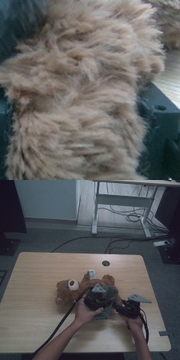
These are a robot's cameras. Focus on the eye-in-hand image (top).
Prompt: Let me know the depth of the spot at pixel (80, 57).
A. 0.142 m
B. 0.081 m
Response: B.

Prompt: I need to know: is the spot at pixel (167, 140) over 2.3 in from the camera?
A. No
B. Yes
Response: B.

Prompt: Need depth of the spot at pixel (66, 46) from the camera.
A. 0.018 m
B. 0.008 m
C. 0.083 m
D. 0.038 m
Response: C.

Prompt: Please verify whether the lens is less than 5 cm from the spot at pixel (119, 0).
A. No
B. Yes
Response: A.

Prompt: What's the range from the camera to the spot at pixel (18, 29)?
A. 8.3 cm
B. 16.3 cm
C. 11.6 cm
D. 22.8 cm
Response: A.

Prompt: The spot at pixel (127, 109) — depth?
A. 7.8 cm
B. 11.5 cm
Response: A.

